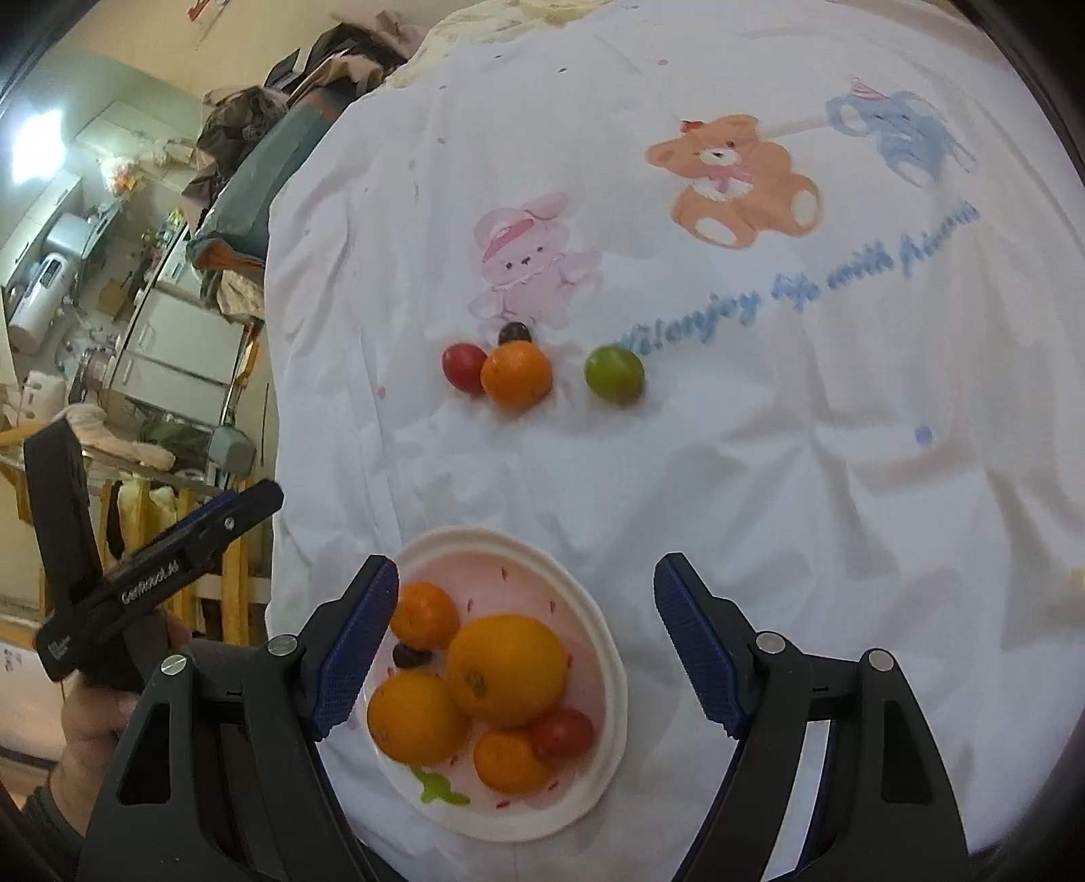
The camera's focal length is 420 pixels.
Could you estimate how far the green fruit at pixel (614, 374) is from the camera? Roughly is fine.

About 0.22 m.

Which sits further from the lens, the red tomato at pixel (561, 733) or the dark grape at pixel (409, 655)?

That would be the dark grape.

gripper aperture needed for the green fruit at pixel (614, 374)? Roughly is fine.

Close to 0.03 m.

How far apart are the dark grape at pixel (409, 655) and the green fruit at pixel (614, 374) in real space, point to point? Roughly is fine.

Estimated: 0.21 m.

